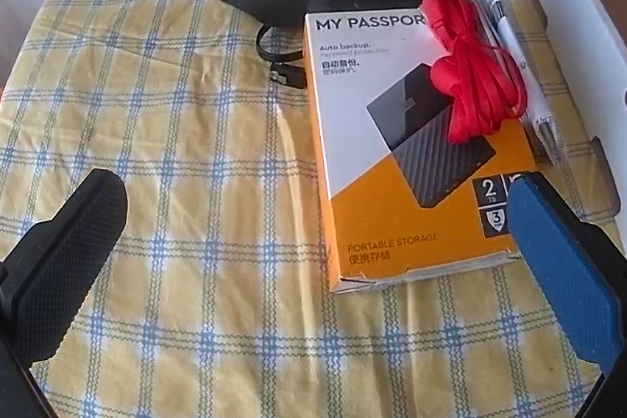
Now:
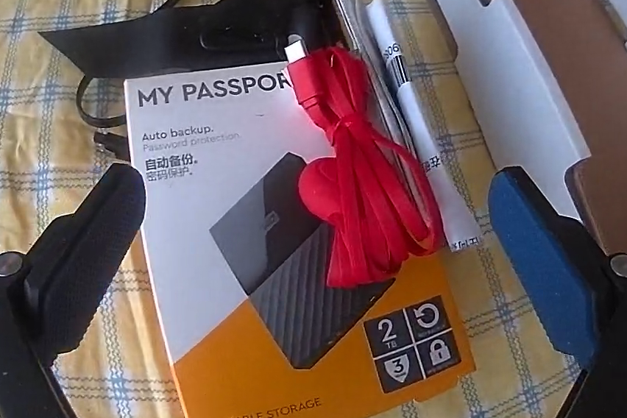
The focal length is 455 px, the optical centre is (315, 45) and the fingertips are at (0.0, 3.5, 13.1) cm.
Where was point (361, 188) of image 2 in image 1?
[474, 71]
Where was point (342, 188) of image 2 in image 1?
[460, 72]
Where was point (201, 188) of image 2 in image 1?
[361, 80]
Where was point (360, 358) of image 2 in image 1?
[468, 206]
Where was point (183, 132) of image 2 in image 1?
[349, 46]
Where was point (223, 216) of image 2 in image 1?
[376, 99]
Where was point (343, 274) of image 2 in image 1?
[460, 126]
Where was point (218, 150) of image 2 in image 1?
[374, 58]
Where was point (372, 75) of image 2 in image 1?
[480, 12]
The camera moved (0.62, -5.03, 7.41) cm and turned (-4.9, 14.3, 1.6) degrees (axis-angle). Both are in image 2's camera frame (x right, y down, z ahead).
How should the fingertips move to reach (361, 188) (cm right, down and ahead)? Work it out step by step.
Match in image 1: (474, 71)
Lens distortion: small
Corrected for the turn = (474, 71) rotated by (4.9, -14.3, -1.6) degrees = (354, 29)
Parallax in y = 29 − 188 = -159 px
Pixels from centre = 29 − 45 = -16 px
Depth = (focal length × move down − pixels from centre × move ahead) ÷ parallax = (455 × (-5.03) − (-16) × 7.41) ÷ (-159) = (-2288.65 − (-118.56)) ÷ (-159) = -2170.09 ÷ (-159) = 13.6 cm
Right of the camera = (x − centre x) × depth ÷ focal length = (361 − 315) × 13.6 ÷ 455 = 1.4 cm
Down from the camera = (y − centre y) × depth ÷ focal length = (188 − 45) × 13.6 ÷ 455 = 4.3 cm
From the fingertips = (right, down, depth) − fingertips = (1.4, 4.3, 13.6) − (0.0, 3.5, 13.1) = (1.4, 0.8, 0.5) cm
Is that point where the fingertips would close? maybe
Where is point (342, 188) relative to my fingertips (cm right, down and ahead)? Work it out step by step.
Match in image 1: (460, 72)
Lens distortion: small
Corrected for the turn = (460, 72) rotated by (4.9, -14.3, -1.6) degrees = (342, 30)
Parallax in y = 30 − 188 = -158 px
Pixels from centre = 30 − 45 = -15 px
Depth = (focal length × move down − pixels from centre × move ahead) ÷ parallax = (455 × (-5.03) − (-15) × 7.41) ÷ (-158) = (-2288.65 − (-111.15)) ÷ (-158) = -2177.5 ÷ (-158) = 13.8 cm
Right of the camera ≈ 0.8 cm
Down from the camera ≈ 4.5 cm
From the fingertips = (right, down, depth) − fingertips = (0.8, 4.5, 13.8) − (0.0, 3.5, 13.1) = (0.8, 1.0, 0.7) cm
Is that point where the fingertips would close? maybe
